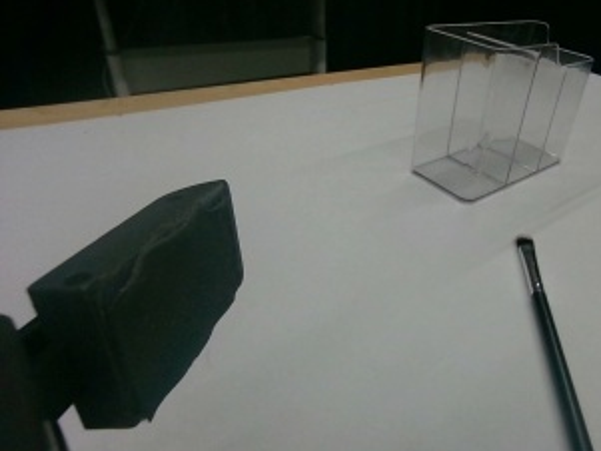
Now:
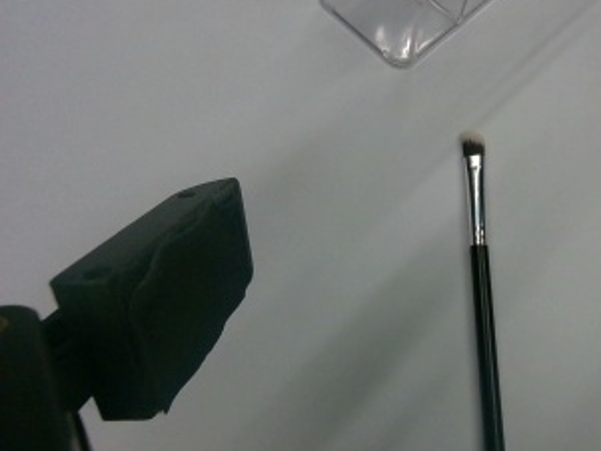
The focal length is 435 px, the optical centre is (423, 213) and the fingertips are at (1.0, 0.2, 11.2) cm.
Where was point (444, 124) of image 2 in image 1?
[500, 233]
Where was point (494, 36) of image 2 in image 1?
[532, 195]
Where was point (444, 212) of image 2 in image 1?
[503, 280]
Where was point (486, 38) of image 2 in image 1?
[526, 195]
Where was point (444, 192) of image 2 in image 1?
[502, 270]
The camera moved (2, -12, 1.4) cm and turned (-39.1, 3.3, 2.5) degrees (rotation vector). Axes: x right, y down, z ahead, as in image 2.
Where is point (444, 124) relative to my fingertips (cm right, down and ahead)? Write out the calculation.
In image 1: (500, 233)
Lens distortion: small
Corrected for the turn = (500, 233) rotated by (39.1, -3.3, -2.5) degrees = (482, -111)
Shift in y = -111 - 124 = -235 px
Pixels from centre = -111 - 213 = -324 px
Depth = (focal length * move down - pixels from centre * move ahead) / shift = (435 * (-12) - (-324) * 1.4) / (-235) = (-5220 - (-453.6)) / (-235) = -4766.4 / (-235) = 20.3 cm
Right of the camera = (x - centre x) * depth / focal length = (444 - 423) * 20.3 / 435 = 1.0 cm
Down from the camera = (y - centre y) * depth / focal length = (124 - 213) * 20.3 / 435 = -4.2 cm
From the fingertips = (right, down, depth) - fingertips = (1.0, -4.2, 20.3) - (1.0, 0.2, 11.2) = (0.0, -4.4, 9.1) cm
Is that point where the fingertips would close? no
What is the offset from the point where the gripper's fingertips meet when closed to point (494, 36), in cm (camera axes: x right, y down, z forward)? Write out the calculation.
In image 1: (532, 195)
Lens distortion: small
Corrected for the turn = (532, 195) rotated by (39.1, -3.3, -2.5) degrees = (527, -175)
Shift in y = -175 - 36 = -211 px
Pixels from centre = -175 - 213 = -388 px
Depth = (focal length * move down - pixels from centre * move ahead) / shift = (435 * (-12) - (-388) * 1.4) / (-211) = (-5220 - (-543.2)) / (-211) = -4676.8 / (-211) = 22.2 cm
Right of the camera = (x - centre x) * depth / focal length = (494 - 423) * 22.2 / 435 = 3.6 cm
Down from the camera = (y - centre y) * depth / focal length = (36 - 213) * 22.2 / 435 = -9.0 cm
From the fingertips = (right, down, depth) - fingertips = (3.6, -9.0, 22.2) - (1.0, 0.2, 11.2) = (2.6, -9.2, 11.0) cm
Is that point where the fingertips would close? no
